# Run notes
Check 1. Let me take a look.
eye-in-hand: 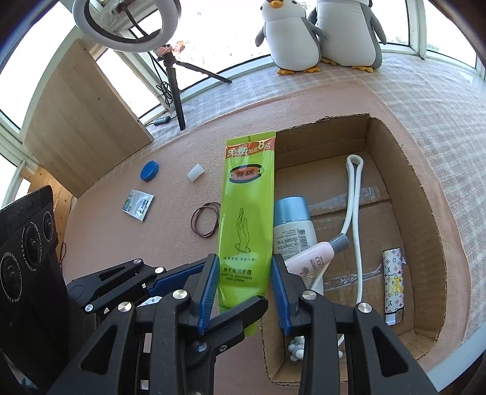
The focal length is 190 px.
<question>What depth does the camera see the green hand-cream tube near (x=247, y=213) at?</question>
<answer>12.8 cm</answer>
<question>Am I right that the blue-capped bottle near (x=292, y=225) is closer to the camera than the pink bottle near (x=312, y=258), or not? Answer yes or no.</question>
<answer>no</answer>
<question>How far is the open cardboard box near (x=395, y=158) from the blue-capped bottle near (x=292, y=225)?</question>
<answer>14.3 cm</answer>
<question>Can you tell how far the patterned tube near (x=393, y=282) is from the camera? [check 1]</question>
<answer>13.4 cm</answer>
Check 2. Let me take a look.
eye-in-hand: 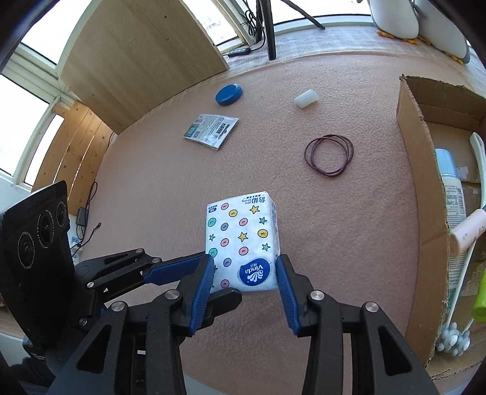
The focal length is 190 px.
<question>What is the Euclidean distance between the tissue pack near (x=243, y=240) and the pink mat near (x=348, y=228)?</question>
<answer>10.1 cm</answer>
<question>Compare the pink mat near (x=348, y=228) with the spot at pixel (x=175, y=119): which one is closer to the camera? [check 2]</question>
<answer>the pink mat near (x=348, y=228)</answer>
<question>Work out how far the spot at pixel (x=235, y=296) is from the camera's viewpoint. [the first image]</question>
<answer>11.5 cm</answer>
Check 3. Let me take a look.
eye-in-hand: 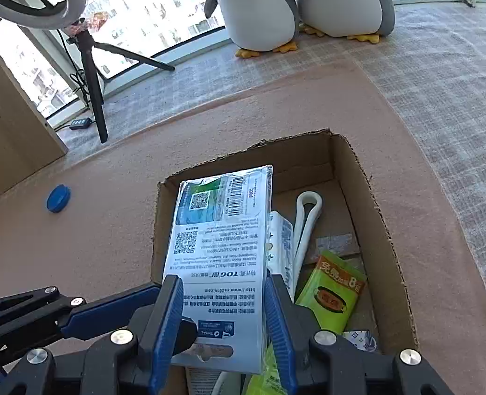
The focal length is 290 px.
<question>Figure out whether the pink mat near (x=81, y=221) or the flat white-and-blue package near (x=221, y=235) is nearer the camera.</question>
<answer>the flat white-and-blue package</answer>
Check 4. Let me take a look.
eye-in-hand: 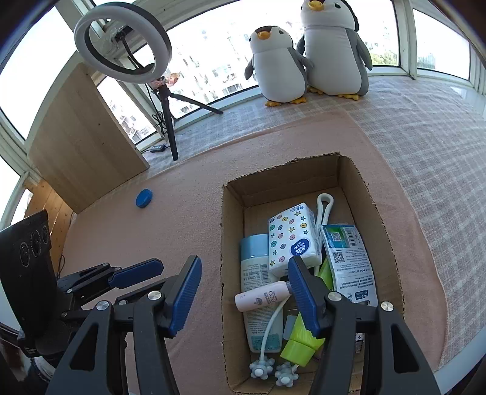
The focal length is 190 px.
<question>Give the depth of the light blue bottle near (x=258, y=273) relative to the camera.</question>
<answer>20.2 cm</answer>
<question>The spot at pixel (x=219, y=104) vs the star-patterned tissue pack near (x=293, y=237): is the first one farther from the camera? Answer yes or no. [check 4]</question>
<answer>yes</answer>
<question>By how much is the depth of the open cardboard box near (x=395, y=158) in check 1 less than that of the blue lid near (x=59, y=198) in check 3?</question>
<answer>24.8 cm</answer>
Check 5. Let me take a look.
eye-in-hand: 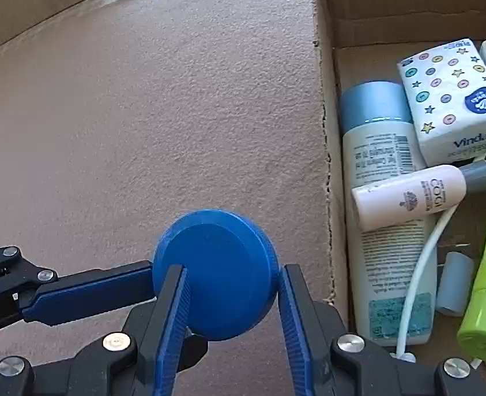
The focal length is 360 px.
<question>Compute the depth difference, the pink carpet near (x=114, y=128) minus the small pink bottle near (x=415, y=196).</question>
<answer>15.1 cm</answer>
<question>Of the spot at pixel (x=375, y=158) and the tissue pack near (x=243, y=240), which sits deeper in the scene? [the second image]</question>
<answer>the spot at pixel (x=375, y=158)</answer>
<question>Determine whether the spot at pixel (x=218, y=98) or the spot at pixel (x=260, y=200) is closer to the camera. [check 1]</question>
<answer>the spot at pixel (x=260, y=200)</answer>
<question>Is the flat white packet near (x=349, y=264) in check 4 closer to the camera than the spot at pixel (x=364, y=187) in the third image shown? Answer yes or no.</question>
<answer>yes</answer>
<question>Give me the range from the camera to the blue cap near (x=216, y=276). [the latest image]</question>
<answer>12.2 cm</answer>
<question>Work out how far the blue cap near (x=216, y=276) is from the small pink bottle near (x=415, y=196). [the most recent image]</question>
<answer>9.1 cm</answer>
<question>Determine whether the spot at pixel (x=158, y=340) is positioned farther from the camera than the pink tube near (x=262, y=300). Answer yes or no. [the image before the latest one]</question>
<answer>no</answer>
